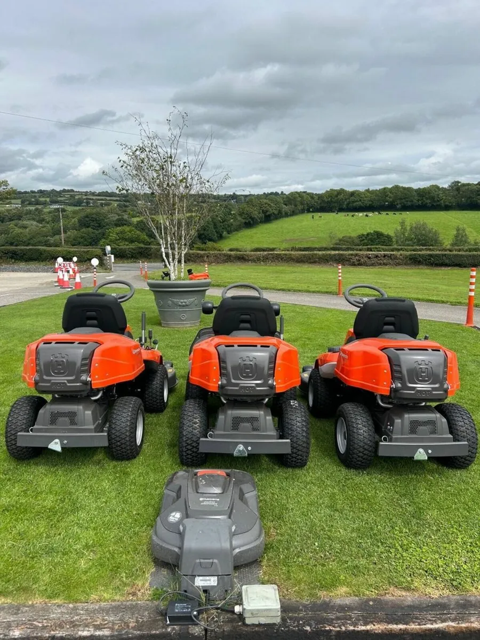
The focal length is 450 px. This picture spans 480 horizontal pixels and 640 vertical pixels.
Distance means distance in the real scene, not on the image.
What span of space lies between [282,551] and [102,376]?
6.05ft

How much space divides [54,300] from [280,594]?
1325 centimetres

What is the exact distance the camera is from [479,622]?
7.24ft

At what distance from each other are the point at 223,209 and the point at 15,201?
42097mm

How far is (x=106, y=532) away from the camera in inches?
113

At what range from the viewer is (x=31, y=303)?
13.6 m

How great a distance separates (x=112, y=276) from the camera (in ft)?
87.5

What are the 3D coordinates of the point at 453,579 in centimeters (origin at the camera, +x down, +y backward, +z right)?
(144, -249, 118)

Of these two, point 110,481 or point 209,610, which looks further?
point 110,481

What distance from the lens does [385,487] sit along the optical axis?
11.1ft

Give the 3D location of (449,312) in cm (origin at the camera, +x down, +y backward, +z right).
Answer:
(-19, -1163, 543)

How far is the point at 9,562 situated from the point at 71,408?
121 cm

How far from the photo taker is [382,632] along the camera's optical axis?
7.11ft

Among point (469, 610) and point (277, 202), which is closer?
point (469, 610)

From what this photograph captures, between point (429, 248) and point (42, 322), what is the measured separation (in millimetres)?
29871

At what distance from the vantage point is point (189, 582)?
2266 millimetres

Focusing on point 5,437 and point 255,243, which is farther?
point 255,243

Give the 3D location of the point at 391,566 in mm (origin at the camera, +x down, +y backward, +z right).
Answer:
(1422, -2590, 875)

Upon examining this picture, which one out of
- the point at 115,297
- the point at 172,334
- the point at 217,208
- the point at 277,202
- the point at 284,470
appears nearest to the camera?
the point at 284,470

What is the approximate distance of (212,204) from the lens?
1087 centimetres

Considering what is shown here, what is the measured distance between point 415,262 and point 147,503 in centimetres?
2892

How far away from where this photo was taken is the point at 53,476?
352 centimetres

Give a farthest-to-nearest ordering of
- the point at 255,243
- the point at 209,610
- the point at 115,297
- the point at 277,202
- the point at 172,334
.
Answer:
the point at 277,202 > the point at 255,243 > the point at 172,334 > the point at 115,297 > the point at 209,610
